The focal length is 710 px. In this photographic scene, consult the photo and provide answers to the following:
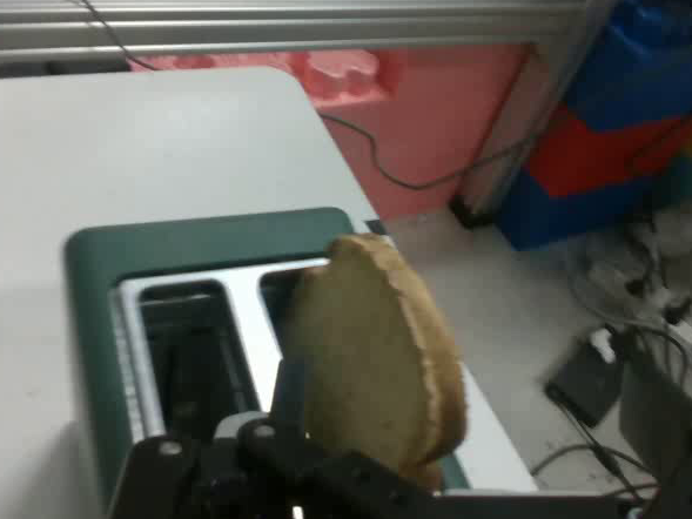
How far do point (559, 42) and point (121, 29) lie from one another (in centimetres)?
68.1

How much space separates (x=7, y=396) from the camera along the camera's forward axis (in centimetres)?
39.7

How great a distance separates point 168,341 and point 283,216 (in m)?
0.073

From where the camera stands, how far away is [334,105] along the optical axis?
1.056 m

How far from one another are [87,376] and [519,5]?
91.7 centimetres

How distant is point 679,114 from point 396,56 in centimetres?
56.9

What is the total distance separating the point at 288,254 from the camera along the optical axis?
29.8 cm

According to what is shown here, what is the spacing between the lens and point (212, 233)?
297 millimetres

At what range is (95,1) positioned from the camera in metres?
0.740

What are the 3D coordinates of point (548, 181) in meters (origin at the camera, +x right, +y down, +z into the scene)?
(0.369, -0.143, 1.302)

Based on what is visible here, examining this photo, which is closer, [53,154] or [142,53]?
[53,154]

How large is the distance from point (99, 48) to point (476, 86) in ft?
2.080

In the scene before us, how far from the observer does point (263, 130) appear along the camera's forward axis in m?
0.595

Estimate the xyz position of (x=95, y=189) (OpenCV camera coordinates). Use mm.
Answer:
(-179, -50, 509)

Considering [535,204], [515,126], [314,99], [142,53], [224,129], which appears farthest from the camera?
[535,204]

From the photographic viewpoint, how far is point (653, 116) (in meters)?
1.247

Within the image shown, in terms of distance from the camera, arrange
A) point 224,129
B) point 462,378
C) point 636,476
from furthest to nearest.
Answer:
point 636,476 > point 224,129 > point 462,378

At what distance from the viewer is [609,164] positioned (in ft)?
4.292

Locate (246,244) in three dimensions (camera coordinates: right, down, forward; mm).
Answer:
(-42, -6, 297)

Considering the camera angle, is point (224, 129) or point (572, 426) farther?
point (572, 426)

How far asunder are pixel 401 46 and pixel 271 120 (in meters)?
0.417

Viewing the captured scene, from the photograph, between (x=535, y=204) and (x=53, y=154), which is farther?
(x=535, y=204)

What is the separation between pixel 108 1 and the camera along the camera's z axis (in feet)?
2.447
